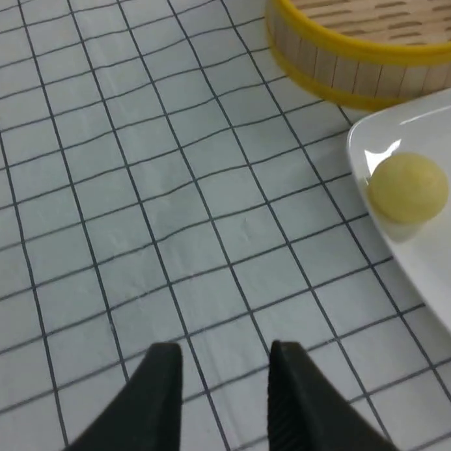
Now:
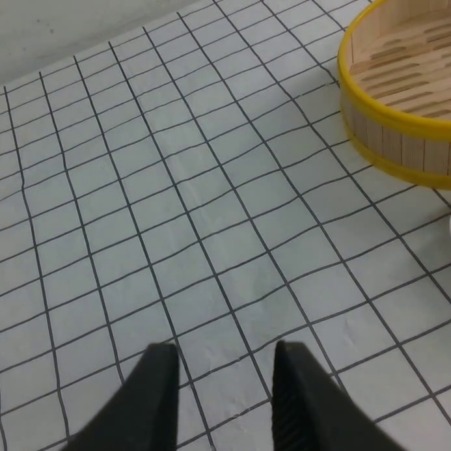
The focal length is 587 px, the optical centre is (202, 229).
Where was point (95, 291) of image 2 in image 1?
[2, 170]
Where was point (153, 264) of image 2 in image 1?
[65, 149]
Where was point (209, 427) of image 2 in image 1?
[110, 306]
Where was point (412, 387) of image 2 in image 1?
[295, 281]
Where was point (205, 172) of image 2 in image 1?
[125, 61]
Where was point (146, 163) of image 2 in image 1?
[63, 43]
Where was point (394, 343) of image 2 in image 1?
[284, 242]
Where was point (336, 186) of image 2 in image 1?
[251, 92]
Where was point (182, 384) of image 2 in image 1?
[87, 266]
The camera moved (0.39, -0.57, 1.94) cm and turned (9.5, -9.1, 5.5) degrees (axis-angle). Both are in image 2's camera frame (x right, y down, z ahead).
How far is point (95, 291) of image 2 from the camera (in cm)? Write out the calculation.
Match in image 1: (2, 170)
Lens distortion: small
With the camera's turn undone = (2, 170) rotated by (-9.5, 9.1, -5.5) degrees = (102, 282)
Disparity in y = 282 - 291 = -9 px, too small to triangulate
Depth by eye: about 52.2 cm
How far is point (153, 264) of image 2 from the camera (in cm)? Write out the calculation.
Match in image 1: (65, 149)
Lens distortion: small
With the camera's turn undone = (65, 149) rotated by (-9.5, 9.1, -5.5) degrees = (159, 256)
Disparity in y = 256 - 264 = -8 px, too small to triangulate
Depth by eye: about 52.3 cm
